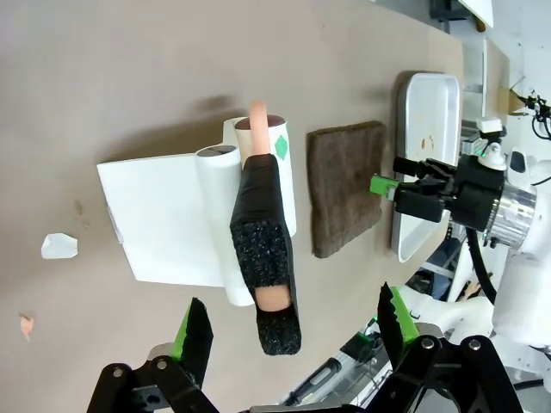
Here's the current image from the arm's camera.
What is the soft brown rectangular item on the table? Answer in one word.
Towel
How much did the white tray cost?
I can't tell its price from the photo.
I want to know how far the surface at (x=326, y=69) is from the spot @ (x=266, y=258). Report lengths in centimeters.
28.6cm.
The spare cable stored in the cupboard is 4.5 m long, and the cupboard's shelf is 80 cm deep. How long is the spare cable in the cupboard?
4.5 m
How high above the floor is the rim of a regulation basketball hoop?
10 feet (about 3.05 m)
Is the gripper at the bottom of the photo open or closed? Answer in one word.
Open
